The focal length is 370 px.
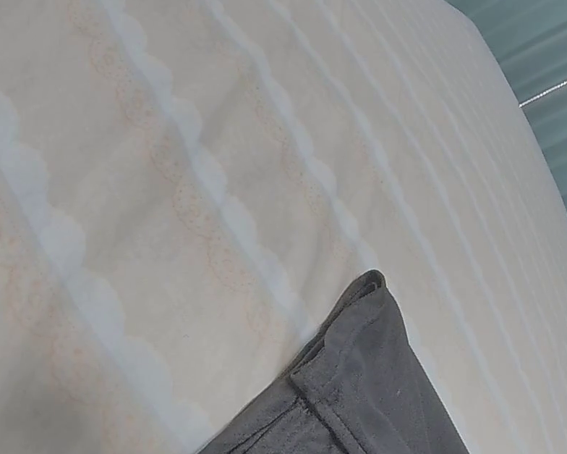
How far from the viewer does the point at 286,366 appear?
16.6 centimetres

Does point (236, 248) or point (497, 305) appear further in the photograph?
point (497, 305)

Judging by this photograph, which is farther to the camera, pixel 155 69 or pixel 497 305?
pixel 497 305

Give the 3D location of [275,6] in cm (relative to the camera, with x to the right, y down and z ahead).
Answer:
(-0.9, -17.8, 29.6)

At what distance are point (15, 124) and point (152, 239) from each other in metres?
0.073

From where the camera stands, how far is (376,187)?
0.276m

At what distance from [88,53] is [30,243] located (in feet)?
0.318

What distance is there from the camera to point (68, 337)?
0.118 meters

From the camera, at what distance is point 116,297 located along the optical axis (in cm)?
13.4

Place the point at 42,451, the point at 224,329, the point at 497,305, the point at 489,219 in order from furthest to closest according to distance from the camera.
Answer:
1. the point at 489,219
2. the point at 497,305
3. the point at 224,329
4. the point at 42,451

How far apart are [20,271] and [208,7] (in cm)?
20.1

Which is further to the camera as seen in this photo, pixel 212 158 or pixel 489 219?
pixel 489 219

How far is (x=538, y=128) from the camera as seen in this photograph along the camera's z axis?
53.30 inches

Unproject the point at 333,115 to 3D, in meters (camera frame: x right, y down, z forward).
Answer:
(0.035, -0.082, 0.277)

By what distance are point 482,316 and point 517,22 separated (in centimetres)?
152.4

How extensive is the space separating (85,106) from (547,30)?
169.2cm

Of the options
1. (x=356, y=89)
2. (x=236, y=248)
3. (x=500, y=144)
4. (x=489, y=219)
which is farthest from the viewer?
(x=500, y=144)

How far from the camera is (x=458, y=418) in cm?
23.4

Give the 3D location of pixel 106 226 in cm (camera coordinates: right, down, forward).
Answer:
(-6.8, -0.3, 14.3)

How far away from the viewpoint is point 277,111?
23.7 cm

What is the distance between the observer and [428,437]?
0.627 feet

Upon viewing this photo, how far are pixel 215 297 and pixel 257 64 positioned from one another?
15.8 centimetres

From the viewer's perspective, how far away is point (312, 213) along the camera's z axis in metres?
0.220
